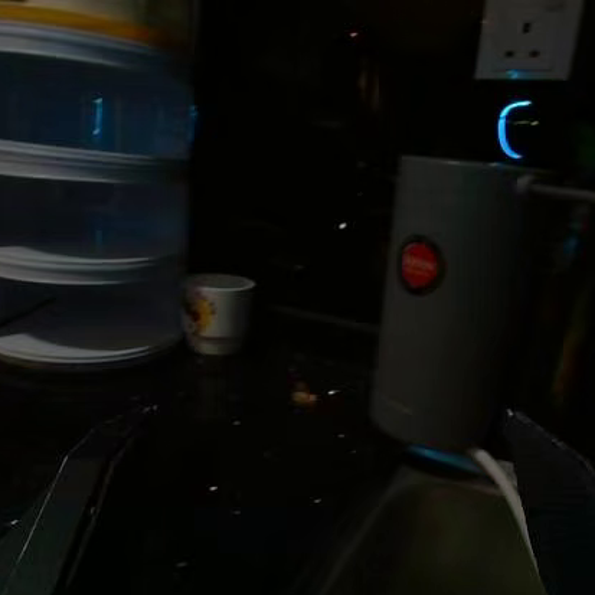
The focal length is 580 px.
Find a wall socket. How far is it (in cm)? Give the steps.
Location: (528, 35)
Opposite edges: (482, 38), (576, 40)
Size in pixels = √((576 − 482)² + (40 − 38)²) = 94 px
Actual size ≈ 7.8 cm
Distance from the camera = focal length × actual size ÷ size in pixels = 580 × 7.8 ÷ 94 = 48.1 cm
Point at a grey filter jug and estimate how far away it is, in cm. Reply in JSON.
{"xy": [461, 241], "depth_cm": 44.0}
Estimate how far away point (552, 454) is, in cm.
9.3
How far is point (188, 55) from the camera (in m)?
0.593
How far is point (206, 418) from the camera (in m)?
0.521
